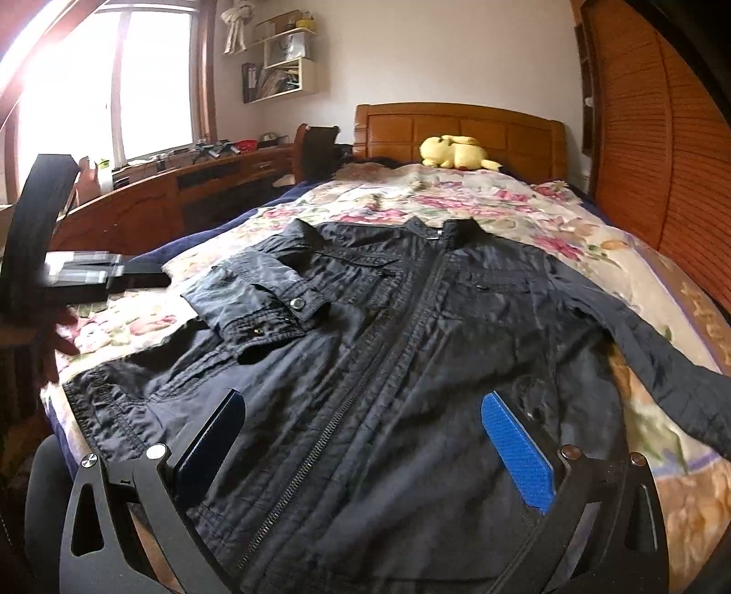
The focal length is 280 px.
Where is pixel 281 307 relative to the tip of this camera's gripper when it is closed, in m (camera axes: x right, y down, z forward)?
(-0.099, -0.044, 0.197)

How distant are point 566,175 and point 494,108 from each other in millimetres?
625

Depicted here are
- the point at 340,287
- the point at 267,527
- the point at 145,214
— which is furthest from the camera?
the point at 145,214

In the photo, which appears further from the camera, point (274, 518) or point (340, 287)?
point (340, 287)

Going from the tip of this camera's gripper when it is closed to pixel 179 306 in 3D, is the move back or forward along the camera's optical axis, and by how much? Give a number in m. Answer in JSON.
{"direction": "forward", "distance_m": 0.235}

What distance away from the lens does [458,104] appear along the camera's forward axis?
1.35 m

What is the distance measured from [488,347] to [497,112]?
1.80m

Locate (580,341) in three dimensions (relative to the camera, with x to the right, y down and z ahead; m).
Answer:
(0.240, 0.031, 0.253)

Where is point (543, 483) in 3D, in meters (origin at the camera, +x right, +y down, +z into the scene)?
(0.048, 0.045, 0.055)

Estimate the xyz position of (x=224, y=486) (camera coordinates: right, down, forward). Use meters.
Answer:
(-0.086, 0.106, 0.137)

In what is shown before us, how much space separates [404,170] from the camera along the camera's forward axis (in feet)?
4.58

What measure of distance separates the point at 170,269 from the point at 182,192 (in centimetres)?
93.9

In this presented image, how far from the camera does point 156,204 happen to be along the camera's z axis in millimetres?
1003

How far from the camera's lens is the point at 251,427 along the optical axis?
179 millimetres

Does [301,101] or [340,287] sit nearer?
[340,287]

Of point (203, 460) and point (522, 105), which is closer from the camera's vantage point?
point (203, 460)

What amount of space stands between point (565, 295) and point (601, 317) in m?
0.07

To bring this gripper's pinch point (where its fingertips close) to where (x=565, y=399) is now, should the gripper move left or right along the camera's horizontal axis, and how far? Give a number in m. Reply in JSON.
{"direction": "right", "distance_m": 0.173}

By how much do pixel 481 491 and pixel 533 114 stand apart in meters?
2.02

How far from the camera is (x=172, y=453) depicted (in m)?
0.06

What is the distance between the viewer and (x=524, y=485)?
0.07 m

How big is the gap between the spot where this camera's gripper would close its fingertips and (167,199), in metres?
1.45

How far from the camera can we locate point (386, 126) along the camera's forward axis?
1512mm

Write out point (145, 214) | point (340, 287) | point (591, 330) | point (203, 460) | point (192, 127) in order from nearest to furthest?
point (203, 460), point (591, 330), point (340, 287), point (145, 214), point (192, 127)

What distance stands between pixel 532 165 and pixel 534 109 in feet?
1.32

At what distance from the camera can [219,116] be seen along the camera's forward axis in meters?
1.53

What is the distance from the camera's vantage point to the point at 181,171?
1.05 meters
